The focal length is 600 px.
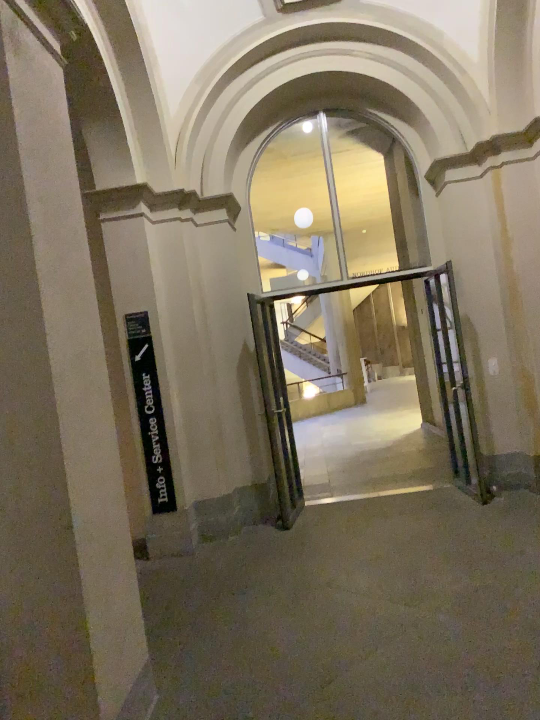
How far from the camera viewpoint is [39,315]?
6.66 feet

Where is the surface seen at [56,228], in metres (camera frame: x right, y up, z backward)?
(-0.80, 0.47, -2.25)

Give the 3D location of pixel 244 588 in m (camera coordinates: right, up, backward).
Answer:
(-0.16, -1.58, -4.00)

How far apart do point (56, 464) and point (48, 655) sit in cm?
64

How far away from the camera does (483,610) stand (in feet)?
10.5

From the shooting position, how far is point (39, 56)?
2.34 metres

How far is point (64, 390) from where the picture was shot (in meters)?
2.07

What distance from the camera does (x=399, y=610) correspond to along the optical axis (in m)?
3.33

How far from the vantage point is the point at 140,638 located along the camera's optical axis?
246 cm

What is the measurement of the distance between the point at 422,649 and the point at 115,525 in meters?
1.63

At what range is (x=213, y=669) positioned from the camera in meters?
2.96

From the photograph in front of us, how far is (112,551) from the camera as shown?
7.40 feet

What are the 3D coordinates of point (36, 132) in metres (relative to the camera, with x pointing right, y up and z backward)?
(-0.87, 0.82, -2.23)

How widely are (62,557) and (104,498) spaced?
1.07 feet

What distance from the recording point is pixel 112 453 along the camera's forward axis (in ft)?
8.20

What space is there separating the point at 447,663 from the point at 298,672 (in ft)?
2.26
